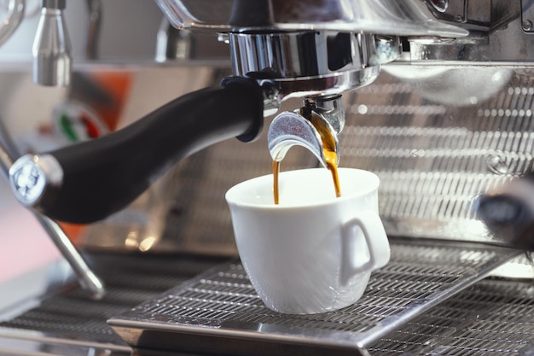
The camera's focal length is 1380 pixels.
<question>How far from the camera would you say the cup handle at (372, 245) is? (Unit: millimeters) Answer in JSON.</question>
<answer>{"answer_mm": 699}</answer>
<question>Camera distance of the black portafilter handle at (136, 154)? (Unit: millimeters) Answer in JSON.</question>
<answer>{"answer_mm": 614}</answer>
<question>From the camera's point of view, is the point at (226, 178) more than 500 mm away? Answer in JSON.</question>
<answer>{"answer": true}</answer>
